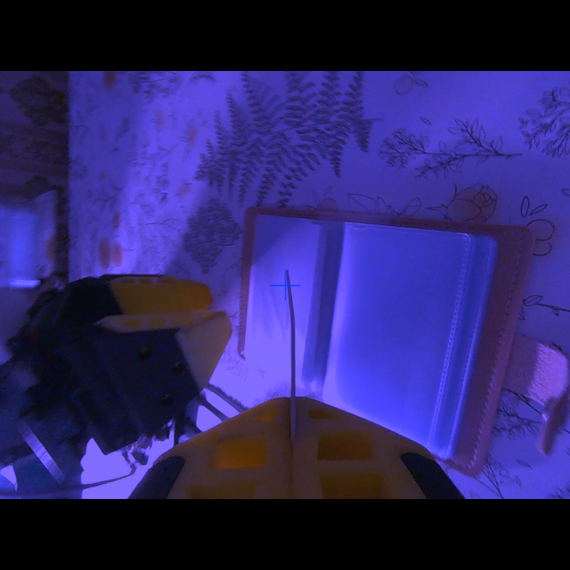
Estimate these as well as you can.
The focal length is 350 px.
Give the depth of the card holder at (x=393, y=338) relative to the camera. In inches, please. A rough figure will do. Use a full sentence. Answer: From the look of it, the card holder at (x=393, y=338) is 6 inches from the camera.
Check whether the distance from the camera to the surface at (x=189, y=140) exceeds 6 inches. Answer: Yes.
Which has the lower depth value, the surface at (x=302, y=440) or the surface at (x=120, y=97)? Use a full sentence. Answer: Of the surface at (x=302, y=440) and the surface at (x=120, y=97), nearest the camera position is the surface at (x=302, y=440).
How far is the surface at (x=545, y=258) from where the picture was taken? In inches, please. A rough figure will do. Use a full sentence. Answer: The surface at (x=545, y=258) lies at roughly 5 inches from the camera.
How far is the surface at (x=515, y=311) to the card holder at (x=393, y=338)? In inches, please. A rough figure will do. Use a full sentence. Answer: The vector from the surface at (x=515, y=311) to the card holder at (x=393, y=338) has a length of 2 inches.
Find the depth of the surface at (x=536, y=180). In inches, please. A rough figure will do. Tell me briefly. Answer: The surface at (x=536, y=180) sits 5 inches from the camera.
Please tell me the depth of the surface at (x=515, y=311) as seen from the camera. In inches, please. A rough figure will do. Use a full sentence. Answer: The estimated depth of the surface at (x=515, y=311) from the camera is 5 inches.
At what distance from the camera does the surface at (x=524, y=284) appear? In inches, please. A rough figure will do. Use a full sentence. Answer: Seen from the camera, the surface at (x=524, y=284) lies at a depth of 5 inches.
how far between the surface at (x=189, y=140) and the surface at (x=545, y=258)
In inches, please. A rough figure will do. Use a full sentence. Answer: The surface at (x=189, y=140) and the surface at (x=545, y=258) are 10 inches apart.
